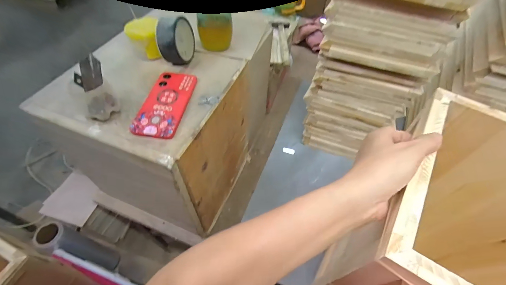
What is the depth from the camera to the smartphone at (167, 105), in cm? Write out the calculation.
Edges: (177, 73), (149, 137)
True size parallel to the image plane ≈ 13.4 cm
Size in the image = √((177 − 149)² + (137 − 73)²) = 70 px
Focal length ≈ 250 px
Distance from the camera = focal length × true size ÷ size in the image = 250 × 13.4 ÷ 70 = 47.9 cm
